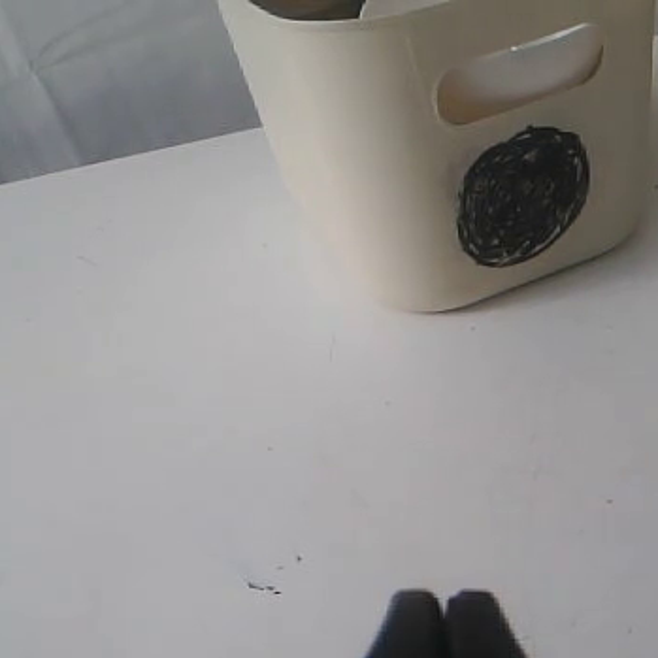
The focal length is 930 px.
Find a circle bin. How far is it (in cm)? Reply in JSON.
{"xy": [460, 140], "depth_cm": 39.1}
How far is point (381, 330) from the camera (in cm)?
45.2
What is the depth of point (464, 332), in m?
0.438
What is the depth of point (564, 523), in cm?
33.0
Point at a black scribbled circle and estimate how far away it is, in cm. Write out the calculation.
Location: (523, 193)
Edge pixels: (458, 231), (588, 162)
Apparent size = √((588 - 458)² + (231 - 162)²) = 147 px
Physical size ≈ 6.8 cm
Distance = focal length × physical size / apparent size = 930 × 6.8 / 147 = 43.0 cm
